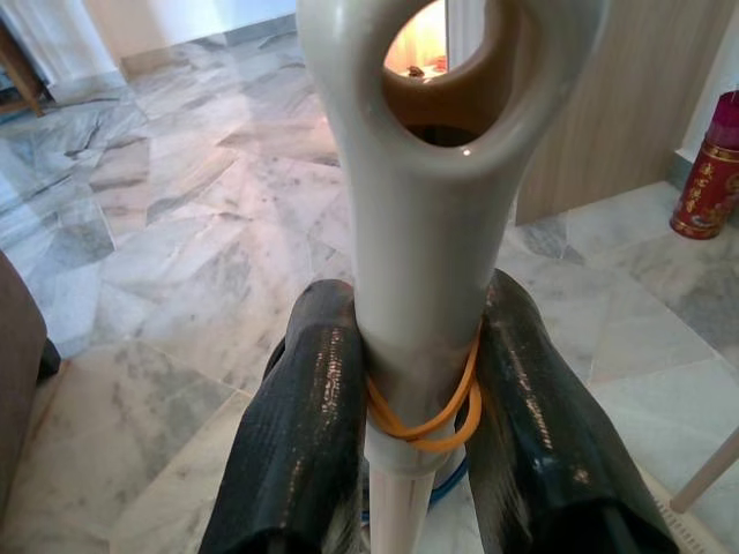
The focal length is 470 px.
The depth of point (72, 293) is 48.3 in.
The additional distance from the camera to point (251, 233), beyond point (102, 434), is 15.0 in.
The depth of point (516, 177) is 2.5 in.
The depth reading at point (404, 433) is 3.0 in.
